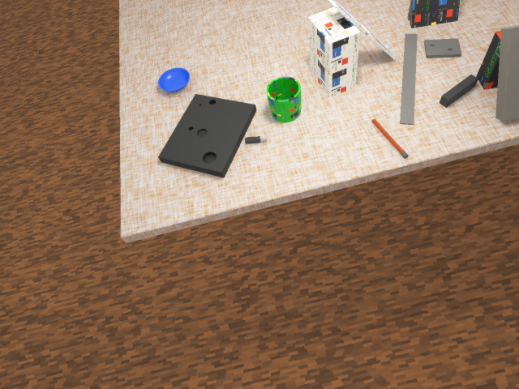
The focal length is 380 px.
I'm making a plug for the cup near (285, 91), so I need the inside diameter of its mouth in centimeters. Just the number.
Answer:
6.5
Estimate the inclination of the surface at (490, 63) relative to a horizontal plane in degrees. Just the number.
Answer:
90
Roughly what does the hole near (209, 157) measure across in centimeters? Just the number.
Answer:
3.0
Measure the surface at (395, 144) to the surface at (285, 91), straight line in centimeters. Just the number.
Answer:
26.6
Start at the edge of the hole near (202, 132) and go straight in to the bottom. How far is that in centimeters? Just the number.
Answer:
0.6
